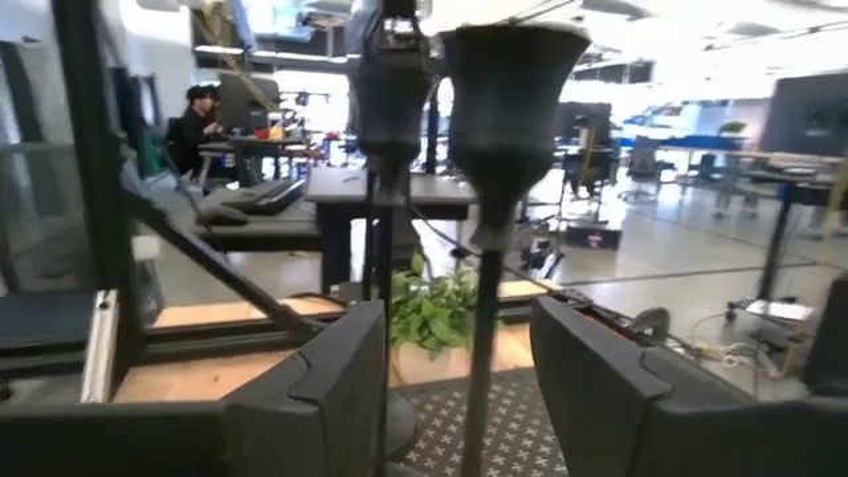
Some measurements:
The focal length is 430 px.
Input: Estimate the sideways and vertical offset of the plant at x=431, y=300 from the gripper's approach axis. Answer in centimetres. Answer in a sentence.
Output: The in-plane displacement from the gripper axis to the plant at x=431, y=300 amounts to 0.1cm to the right and 18.2cm down.
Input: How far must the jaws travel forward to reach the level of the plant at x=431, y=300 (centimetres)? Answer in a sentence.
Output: Only counting the approach direction, the plant at x=431, y=300 is forward of the fingertip plane by 34.5cm.
